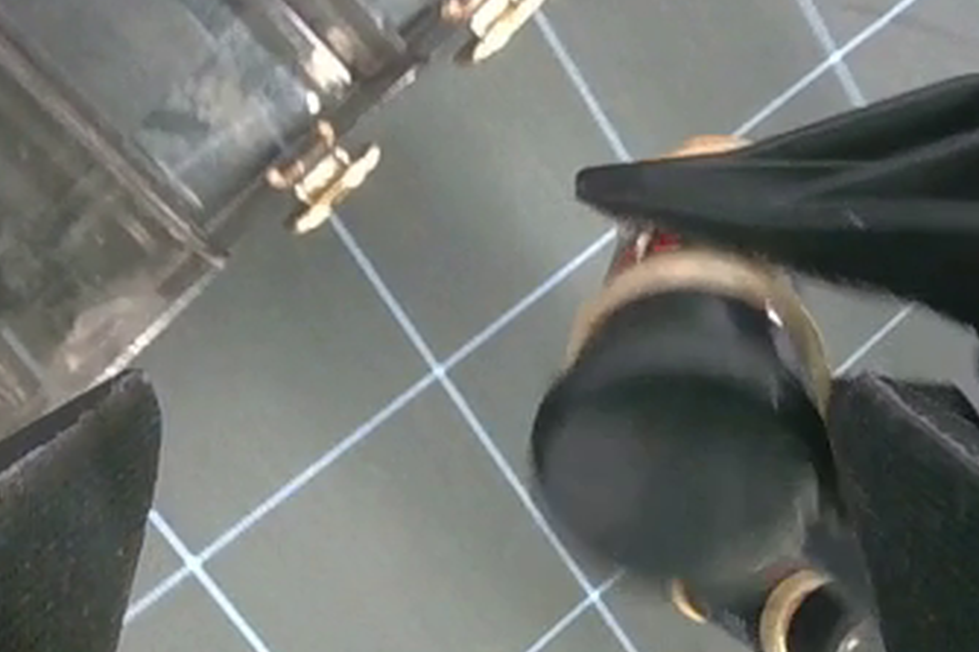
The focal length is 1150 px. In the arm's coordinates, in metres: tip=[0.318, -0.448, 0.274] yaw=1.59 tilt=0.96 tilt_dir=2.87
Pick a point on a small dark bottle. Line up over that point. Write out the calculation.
Small dark bottle: pixel (673, 416)
Where the gripper would land: (211, 328)
Offset right in the image ~ 0.023 m
Offset up in the image ~ -0.002 m
Image right, in the arm's axes = (cos(yaw), sin(yaw)) = (cos(1.59), sin(1.59)) = (-0.019, 1.000)
Image up, in the arm's axes = (-sin(yaw), cos(yaw)) = (-1.000, -0.019)
Move = offset right * image right + offset up * image up = 0.023 * (-0.019, 1.000) + (-0.002) * (-1.000, -0.019) = (0.002, 0.023) m
Goal = tip + move = (0.318, -0.448) + (0.002, 0.023) = (0.320, -0.425) m
Length of the move = sqrt(0.002**2 + 0.023**2) = 0.023 m
Lined up before the move (within 0.02 m)? 0.023 >= 0.02, so no
